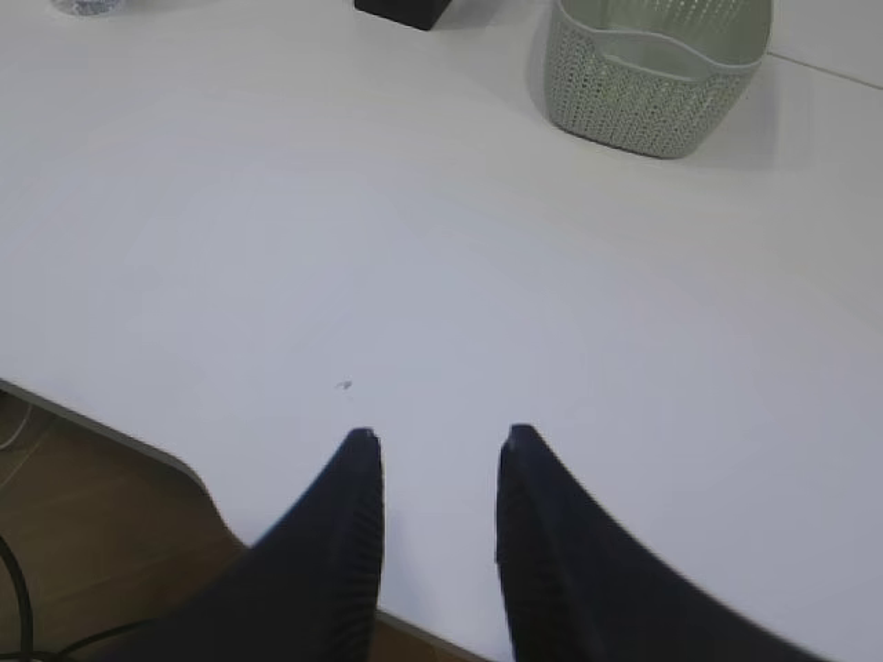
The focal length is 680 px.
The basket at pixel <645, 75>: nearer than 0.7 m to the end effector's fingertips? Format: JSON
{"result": true}
